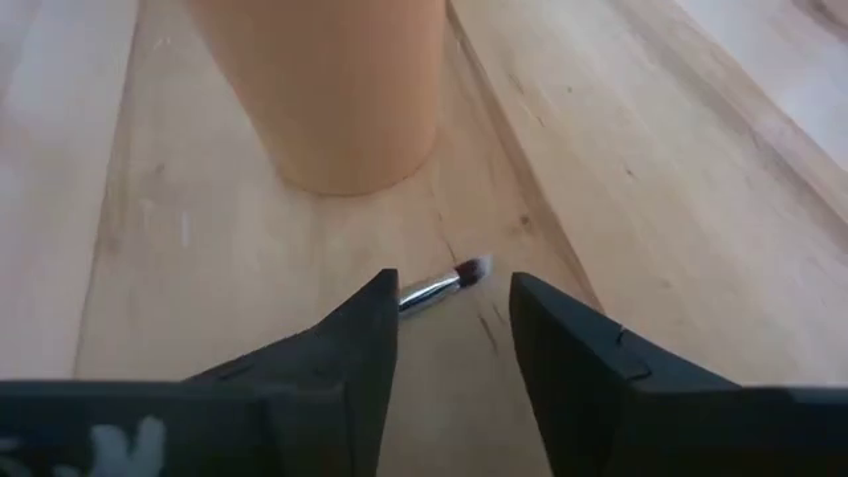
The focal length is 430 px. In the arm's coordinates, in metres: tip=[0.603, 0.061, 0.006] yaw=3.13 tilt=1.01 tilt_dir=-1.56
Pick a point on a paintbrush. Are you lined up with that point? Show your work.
Paintbrush: at (431, 290)
Spot straight below the gripper: (461, 321)
Offset right in the picture ≈ -0.008 m
Offset up in the picture ≈ 0.008 m
Picture right, in the arm's axes = (cos(yaw), sin(yaw)) = (cos(3.13), sin(3.13)) = (-1.000, 0.012)
Picture up, in the arm's axes = (-sin(yaw), cos(yaw)) = (-0.012, -1.000)
Move = offset right × picture right + offset up × picture up = -0.008 × (-1.000, 0.012) + 0.008 × (-0.012, -1.000) = (0.008, -0.008) m
Goal = tip + move = (0.603, 0.061) + (0.008, -0.008) = (0.611, 0.053) m
Distance to move = √(0.008² + (-0.008)²) = 0.011 m
Lined up (within 0.02 m)? 0.011 < 0.02, so yes
